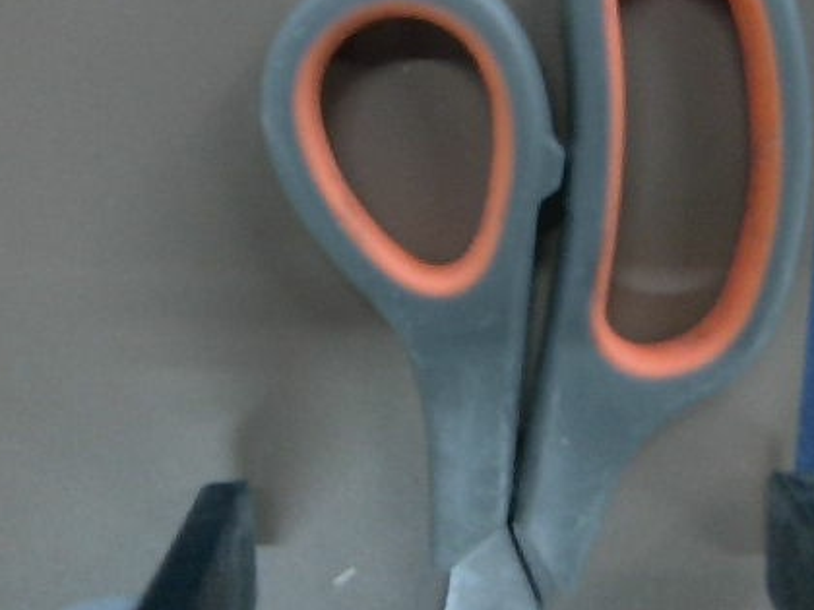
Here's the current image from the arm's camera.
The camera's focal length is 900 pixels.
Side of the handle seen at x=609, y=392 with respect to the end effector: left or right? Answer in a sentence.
Relative to the end effector, the handle seen at x=609, y=392 falls on the right.
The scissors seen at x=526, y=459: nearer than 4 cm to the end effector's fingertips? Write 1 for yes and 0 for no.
1
